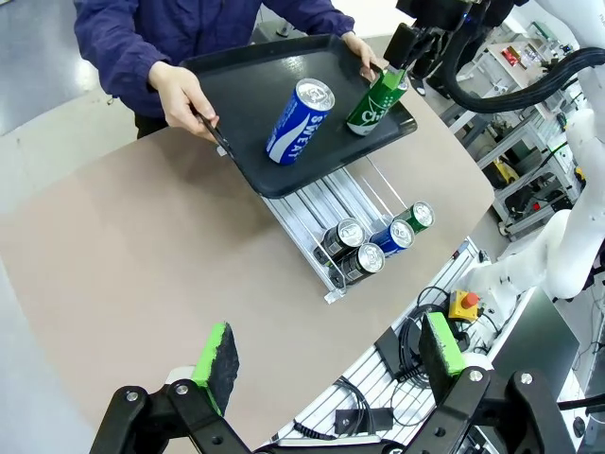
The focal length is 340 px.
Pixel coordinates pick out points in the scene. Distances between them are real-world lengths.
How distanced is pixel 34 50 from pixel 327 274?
2.351m

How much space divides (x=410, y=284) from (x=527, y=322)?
1.881 feet

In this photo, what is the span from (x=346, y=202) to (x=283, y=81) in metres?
0.288

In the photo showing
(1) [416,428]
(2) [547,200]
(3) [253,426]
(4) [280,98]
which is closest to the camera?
(3) [253,426]

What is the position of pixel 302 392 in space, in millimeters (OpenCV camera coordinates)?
(1, 284, 553)

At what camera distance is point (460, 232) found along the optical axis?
84.1cm

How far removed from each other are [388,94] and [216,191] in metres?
0.359

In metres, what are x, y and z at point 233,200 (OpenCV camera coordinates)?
(-0.131, -0.058, 0.643)

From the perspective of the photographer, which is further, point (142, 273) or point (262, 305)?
point (262, 305)

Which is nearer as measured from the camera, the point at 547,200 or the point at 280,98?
the point at 280,98

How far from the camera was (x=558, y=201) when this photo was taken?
185.1 cm

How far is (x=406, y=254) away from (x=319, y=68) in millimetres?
442

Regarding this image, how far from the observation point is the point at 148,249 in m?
0.549

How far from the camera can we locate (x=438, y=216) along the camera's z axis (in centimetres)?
83.0

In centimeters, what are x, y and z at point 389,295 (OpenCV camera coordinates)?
(18.3, 13.5, 69.0)

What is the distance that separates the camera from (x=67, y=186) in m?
0.528

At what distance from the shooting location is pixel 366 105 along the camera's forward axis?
1.694 ft

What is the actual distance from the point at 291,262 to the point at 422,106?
70.8 centimetres

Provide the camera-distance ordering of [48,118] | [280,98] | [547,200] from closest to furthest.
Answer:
[280,98] < [48,118] < [547,200]

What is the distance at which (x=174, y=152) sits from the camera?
0.633m

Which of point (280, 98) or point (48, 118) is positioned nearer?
point (280, 98)

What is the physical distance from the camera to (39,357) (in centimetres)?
101.3

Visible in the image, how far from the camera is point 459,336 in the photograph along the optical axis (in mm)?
853
